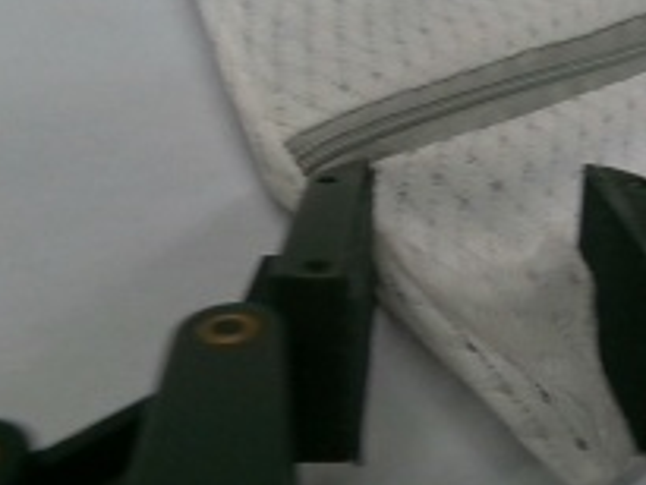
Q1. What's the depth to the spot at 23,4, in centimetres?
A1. 14.9 cm

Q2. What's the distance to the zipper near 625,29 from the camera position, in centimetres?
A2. 14.8 cm

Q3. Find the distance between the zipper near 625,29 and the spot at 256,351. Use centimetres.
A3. 12.5 cm

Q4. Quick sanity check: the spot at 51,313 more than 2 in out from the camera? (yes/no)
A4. yes

